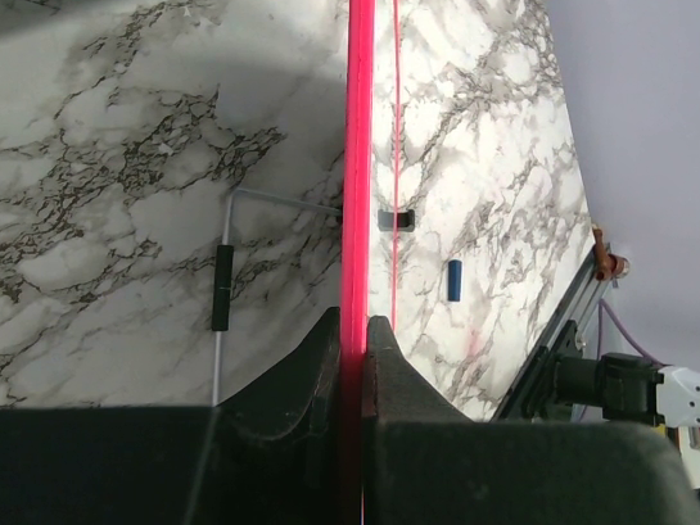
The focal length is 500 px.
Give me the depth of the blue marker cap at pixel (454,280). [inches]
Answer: 19.9 inches
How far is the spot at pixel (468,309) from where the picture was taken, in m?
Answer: 0.534 meters
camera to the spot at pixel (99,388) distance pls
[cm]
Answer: 26.6 centimeters
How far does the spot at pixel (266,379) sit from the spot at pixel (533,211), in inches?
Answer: 24.8 inches
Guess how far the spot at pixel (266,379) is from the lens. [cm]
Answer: 9.4 centimeters
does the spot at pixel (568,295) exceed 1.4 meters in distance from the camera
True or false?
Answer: false
